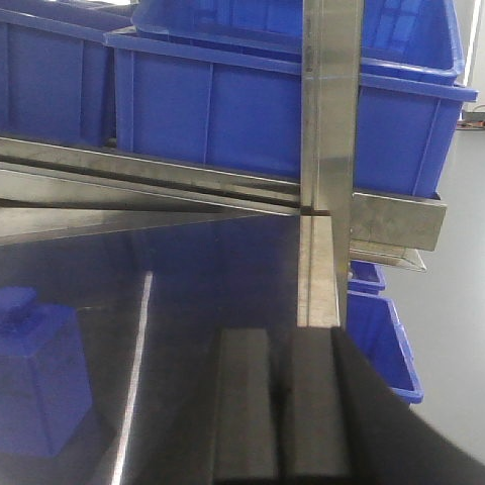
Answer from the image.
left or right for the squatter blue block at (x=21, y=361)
left
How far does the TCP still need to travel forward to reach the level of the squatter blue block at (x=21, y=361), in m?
about 0.110 m
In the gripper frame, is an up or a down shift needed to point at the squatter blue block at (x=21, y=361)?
down
